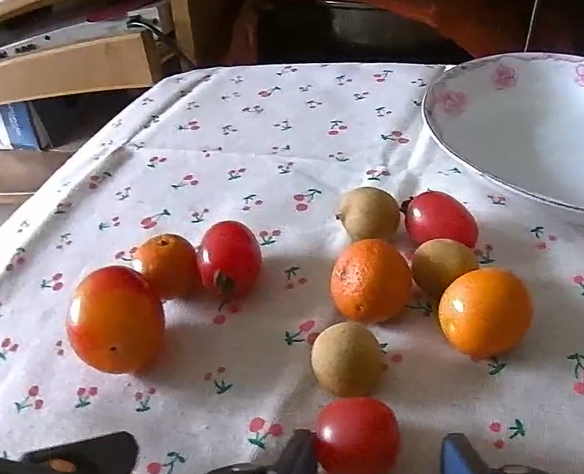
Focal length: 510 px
How far back from the lens is the spot at <217, 121> in millimeters?
381 mm
Estimate how far from the lens the empty white flowered bowl at <581, 142> is. Report lengths in millimeters.
272 mm
Who's closer to the camera, the spot at <123, 351> or the small red tomato at <357, 439>?
the small red tomato at <357, 439>
Distance of the spot at <47, 156> from the lens in millimeters?
772 mm
Say the depth of the spot at <4, 1>. Report lengths in millimeters.
482 mm
